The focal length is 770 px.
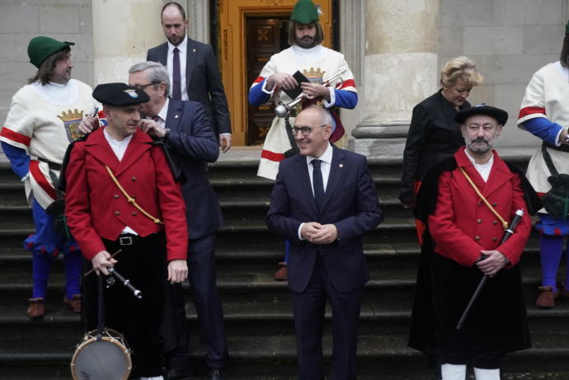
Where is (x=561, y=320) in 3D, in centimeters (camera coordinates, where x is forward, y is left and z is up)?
(557, -202, -95)

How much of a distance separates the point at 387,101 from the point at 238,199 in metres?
1.84

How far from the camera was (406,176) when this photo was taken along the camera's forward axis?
5219 millimetres

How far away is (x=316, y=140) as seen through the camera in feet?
14.2

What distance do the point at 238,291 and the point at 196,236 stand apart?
3.80 feet

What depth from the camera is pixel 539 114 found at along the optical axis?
18.0 feet

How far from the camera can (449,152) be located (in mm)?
5160

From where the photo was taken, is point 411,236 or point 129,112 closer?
point 129,112

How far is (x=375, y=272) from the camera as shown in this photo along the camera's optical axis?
611 centimetres

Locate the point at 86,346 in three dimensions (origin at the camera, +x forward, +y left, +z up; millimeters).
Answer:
(3963, 1027, -811)

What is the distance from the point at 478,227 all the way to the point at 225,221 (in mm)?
2896

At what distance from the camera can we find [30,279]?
609 centimetres

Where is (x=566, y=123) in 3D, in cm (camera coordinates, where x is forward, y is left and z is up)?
(547, -202, 48)

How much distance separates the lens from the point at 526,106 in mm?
5555

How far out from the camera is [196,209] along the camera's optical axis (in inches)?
193

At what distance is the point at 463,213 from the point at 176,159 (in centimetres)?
180

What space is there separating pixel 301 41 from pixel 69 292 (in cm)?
253

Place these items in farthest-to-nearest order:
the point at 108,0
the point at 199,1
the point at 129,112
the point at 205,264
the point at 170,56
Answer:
the point at 199,1, the point at 108,0, the point at 170,56, the point at 205,264, the point at 129,112

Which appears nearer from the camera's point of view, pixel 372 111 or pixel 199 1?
pixel 372 111

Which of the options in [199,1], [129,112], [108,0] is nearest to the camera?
[129,112]

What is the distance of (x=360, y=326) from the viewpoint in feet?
18.3

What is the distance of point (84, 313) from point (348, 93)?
7.82 feet

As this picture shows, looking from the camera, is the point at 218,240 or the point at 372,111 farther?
the point at 372,111
